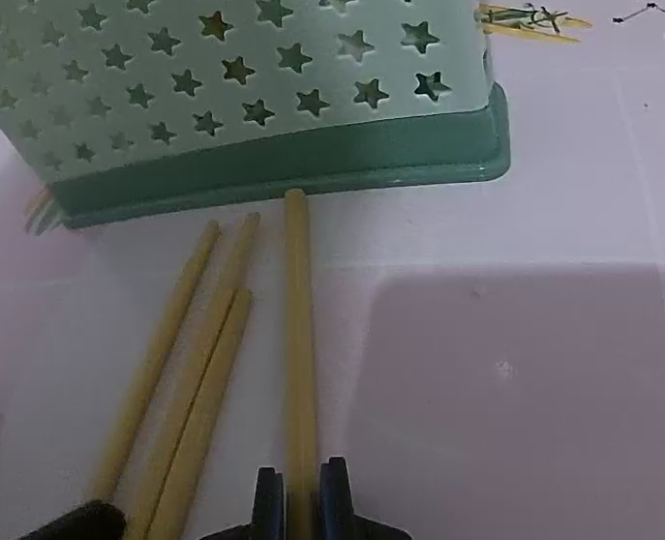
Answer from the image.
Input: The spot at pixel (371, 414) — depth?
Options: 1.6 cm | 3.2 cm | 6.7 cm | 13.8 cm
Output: 13.8 cm
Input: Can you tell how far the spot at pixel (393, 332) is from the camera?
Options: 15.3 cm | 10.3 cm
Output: 15.3 cm
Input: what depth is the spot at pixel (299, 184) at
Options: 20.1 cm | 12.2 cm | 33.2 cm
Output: 20.1 cm
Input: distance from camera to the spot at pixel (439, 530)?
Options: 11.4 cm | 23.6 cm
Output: 11.4 cm
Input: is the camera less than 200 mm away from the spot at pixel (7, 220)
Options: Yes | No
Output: No
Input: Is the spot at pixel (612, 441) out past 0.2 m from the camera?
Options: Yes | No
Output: No
